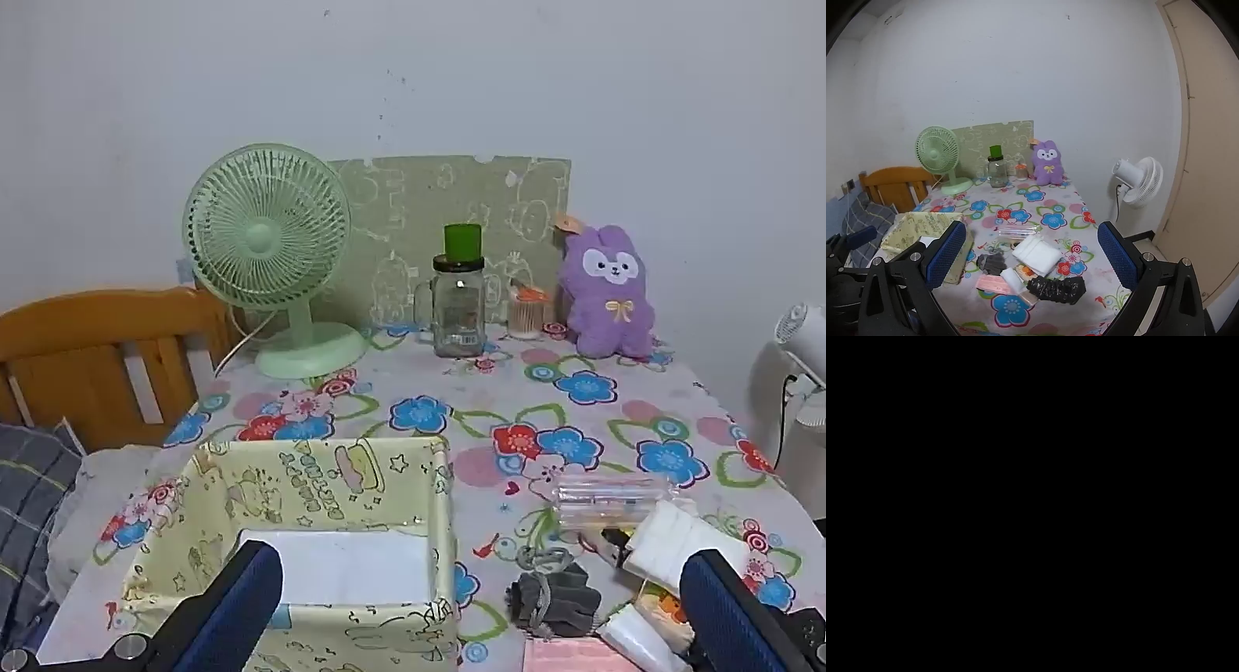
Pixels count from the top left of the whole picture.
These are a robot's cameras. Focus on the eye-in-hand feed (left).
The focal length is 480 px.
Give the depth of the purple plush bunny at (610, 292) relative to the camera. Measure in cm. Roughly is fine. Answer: I'd estimate 67 centimeters.
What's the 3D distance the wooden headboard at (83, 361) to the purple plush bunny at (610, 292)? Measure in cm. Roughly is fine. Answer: Close to 101 centimeters.
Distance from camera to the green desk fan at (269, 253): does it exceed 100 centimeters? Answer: no
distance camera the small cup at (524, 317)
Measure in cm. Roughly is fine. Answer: 74 centimeters or so.
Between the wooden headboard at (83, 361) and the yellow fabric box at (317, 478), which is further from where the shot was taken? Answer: The wooden headboard.
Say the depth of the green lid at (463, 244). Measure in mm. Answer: Depth: 646 millimeters.
